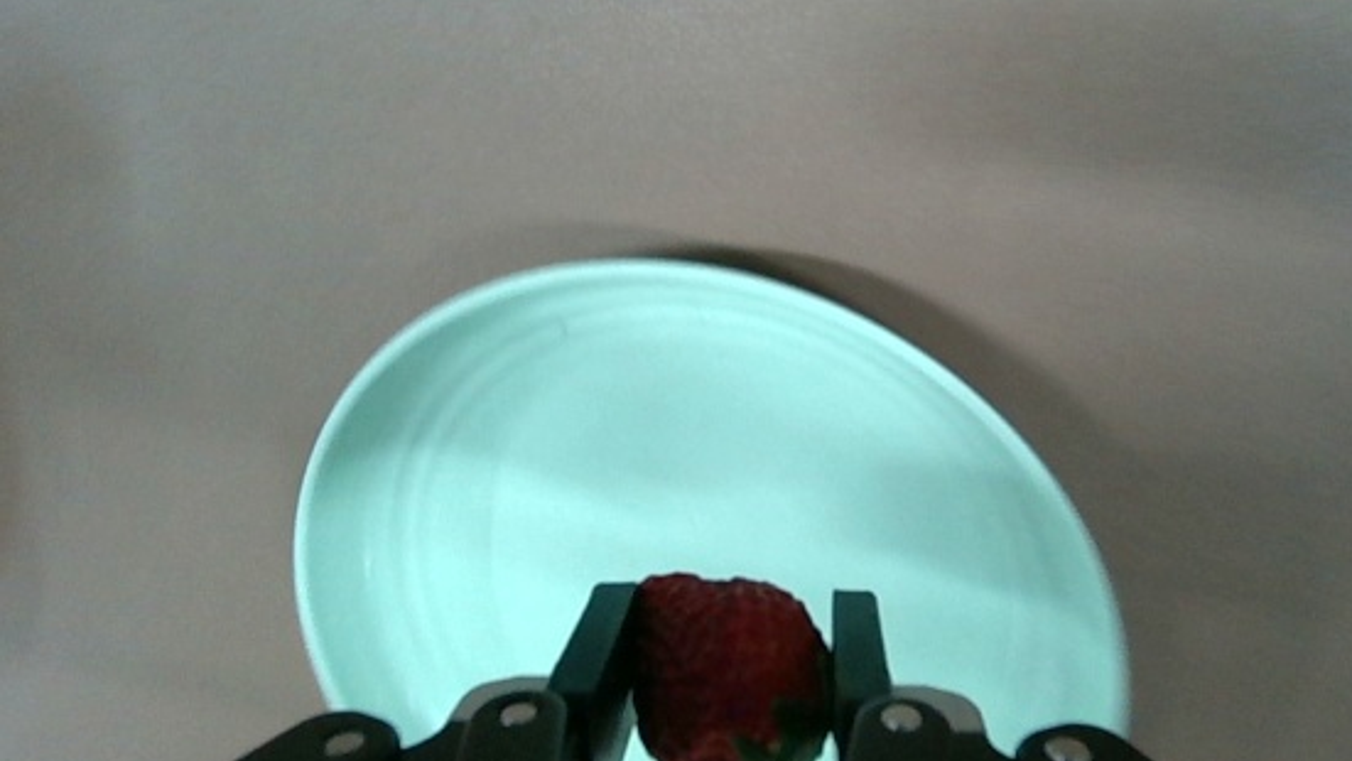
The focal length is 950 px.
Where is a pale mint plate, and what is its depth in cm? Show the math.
Position in the image: (585, 423)
Endpoints: (303, 499), (1074, 508)
Size in pixels = √((1074 − 303)² + (508 − 499)²) = 771 px
True size ≈ 17.8 cm
Distance from the camera = focal length × true size / size in pixels = 950 × 17.8 / 771 = 21.9 cm
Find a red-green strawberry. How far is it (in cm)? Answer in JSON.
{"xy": [732, 656], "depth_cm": 13.8}
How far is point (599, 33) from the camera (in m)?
0.204
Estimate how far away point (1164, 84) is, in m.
0.187
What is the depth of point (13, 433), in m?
0.274
